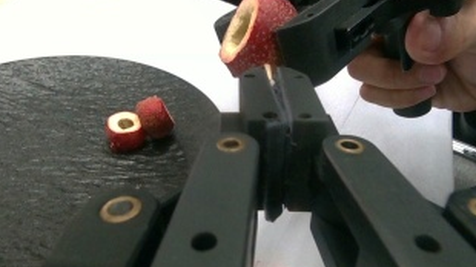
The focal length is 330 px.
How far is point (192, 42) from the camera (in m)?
0.421
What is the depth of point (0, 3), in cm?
40.9
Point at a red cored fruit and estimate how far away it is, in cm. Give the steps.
Pixel: (152, 112)
Opposite edges: (145, 98), (164, 135)
Size in the image = √((164 − 145)² + (135 − 98)²) = 42 px
Real size ≈ 2.9 cm
Distance from the camera = focal length × real size ÷ size in the image = 330 × 2.9 ÷ 42 = 22.8 cm
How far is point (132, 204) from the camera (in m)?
0.064
